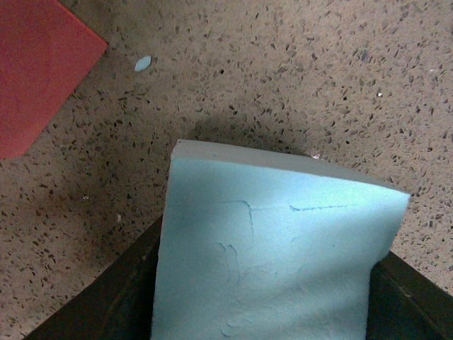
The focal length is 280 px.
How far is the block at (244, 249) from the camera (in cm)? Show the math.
Actual size ≈ 5.6 cm
Opposite edges: (160, 238), (372, 266)
Size in the image = sqrt((372 - 160)^2 + (266 - 238)^2) = 214 px
Distance from the camera = focal length * actual size / size in the image = 280 * 5.6 / 214 = 7.3 cm
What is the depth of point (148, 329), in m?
0.068
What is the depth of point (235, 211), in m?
0.067
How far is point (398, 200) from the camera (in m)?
0.072
